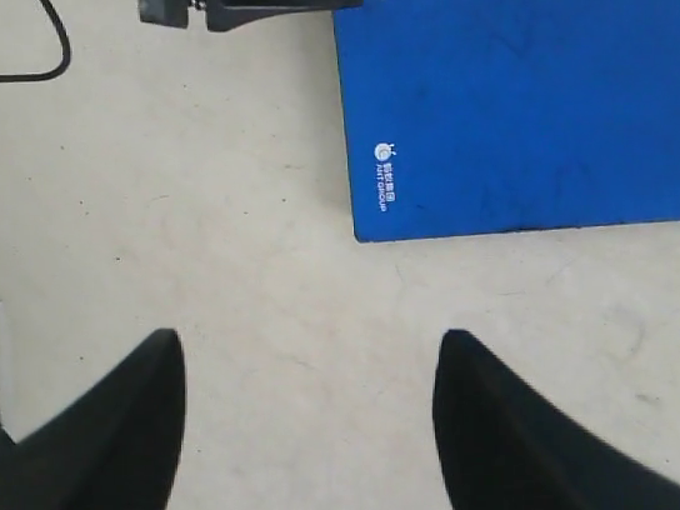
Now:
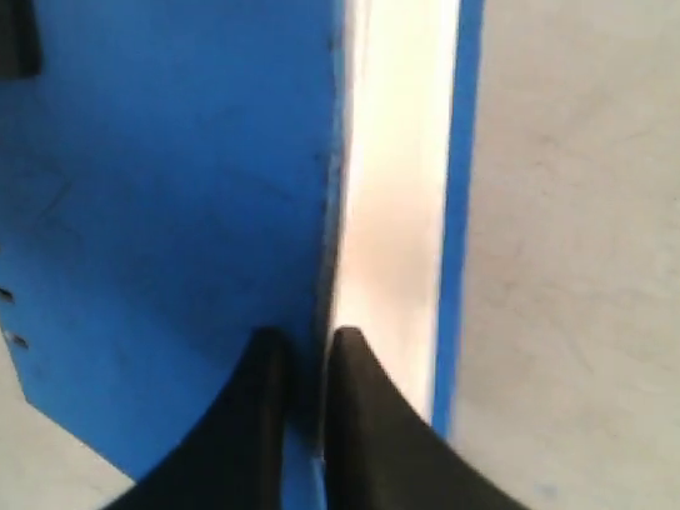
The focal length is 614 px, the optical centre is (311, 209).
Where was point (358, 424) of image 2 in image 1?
on the gripper
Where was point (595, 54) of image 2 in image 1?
out of view
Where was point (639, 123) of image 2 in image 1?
out of view
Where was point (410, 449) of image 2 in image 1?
on the gripper
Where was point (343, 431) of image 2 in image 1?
on the gripper
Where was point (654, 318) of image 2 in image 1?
out of view
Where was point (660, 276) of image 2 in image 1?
out of view
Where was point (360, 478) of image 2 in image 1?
on the gripper
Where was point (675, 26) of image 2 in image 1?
out of view
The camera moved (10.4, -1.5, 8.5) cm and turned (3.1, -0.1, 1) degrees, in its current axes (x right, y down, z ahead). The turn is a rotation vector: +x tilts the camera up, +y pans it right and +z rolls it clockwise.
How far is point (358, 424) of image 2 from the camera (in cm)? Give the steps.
In image 1: it moves with the camera, so can't triangulate
Estimated depth ≈ 8.3 cm
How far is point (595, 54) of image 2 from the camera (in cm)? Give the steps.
In image 1: out of view, so can't triangulate
Estimated depth ≈ 18.1 cm
